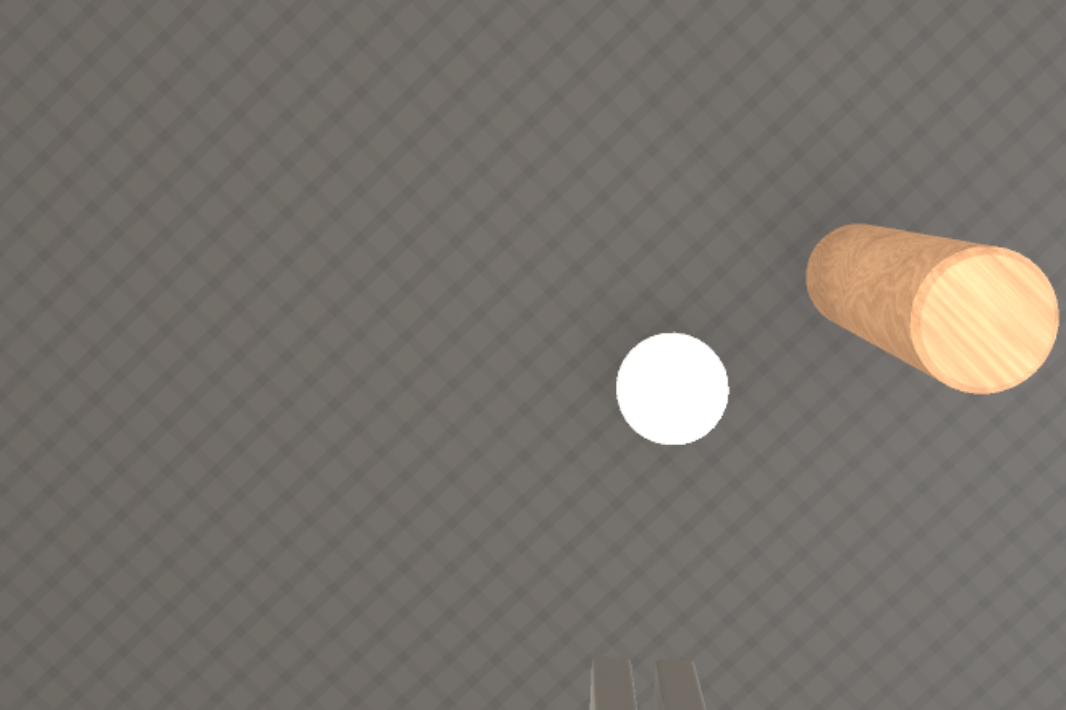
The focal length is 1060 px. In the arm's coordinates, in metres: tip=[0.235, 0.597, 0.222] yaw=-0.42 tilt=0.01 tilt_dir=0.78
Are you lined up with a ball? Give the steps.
Ball: at (672, 388)
Where the gripper would land: (590, 373)
Gap right in the image ~ 0.019 m
Gap up in the image ~ 0.002 m
Image right, in the arm's axes = (cos(yaw), sin(yaw)) = (cos(-0.42), sin(-0.42)) = (0.913, -0.408)
Image up, in the arm's axes = (-sin(yaw), cos(yaw)) = (0.408, 0.913)
Move = gap right * image right + gap up * image up = 0.019 * (0.913, -0.408) + 0.002 * (0.408, 0.913) = (0.018, -0.006) m
Target = tip + move = (0.235, 0.597) + (0.018, -0.006) = (0.253, 0.591) m
Distance to move = sqrt(0.018**2 + (-0.006)**2) = 0.019 m
Lined up (within 0.02 m)? 0.019 < 0.02, so yes
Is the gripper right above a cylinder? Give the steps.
Cylinder: at (937, 303)
Where the gripper would land: (590, 373)
Gap right in the image ~ 0.060 m
Gap up in the image ~ 0.032 m
Image right, in the arm's axes = (cos(yaw), sin(yaw)) = (cos(-0.42), sin(-0.42)) = (0.913, -0.408)
Image up, in the arm's axes = (-sin(yaw), cos(yaw)) = (0.408, 0.913)
Move = gap right * image right + gap up * image up = 0.060 * (0.913, -0.408) + 0.032 * (0.408, 0.913) = (0.068, 0.005) m
Target = tip + move = (0.235, 0.597) + (0.068, 0.005) = (0.303, 0.602) m
Distance to move = sqrt(0.068**2 + 0.005**2) = 0.068 m
Lined up (within 0.02 m)? 0.068 >= 0.02, so no
